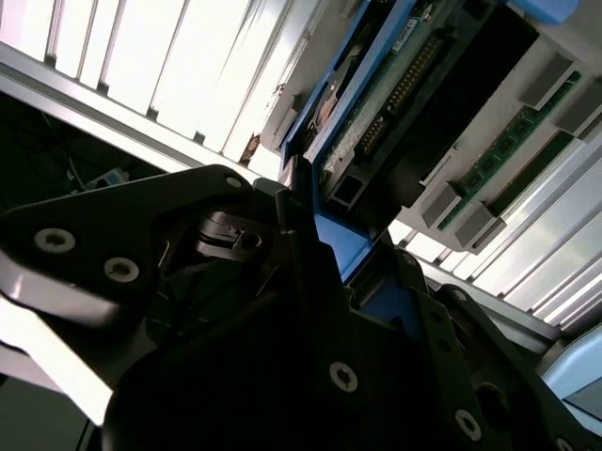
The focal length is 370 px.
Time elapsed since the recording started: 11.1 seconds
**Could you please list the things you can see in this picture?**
There is a black gripper with metal screws, green circuit boards, blue and black parts, and a slatted metallic surface.

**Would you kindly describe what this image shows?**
A black robotic gripper is held close to electronic parts, including green circuit boards, on a bright slatted surface.

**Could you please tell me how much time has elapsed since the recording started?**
11.1 seconds

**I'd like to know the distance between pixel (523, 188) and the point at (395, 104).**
0.216 meters

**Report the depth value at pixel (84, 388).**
0.063 meters

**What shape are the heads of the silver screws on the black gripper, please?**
Round

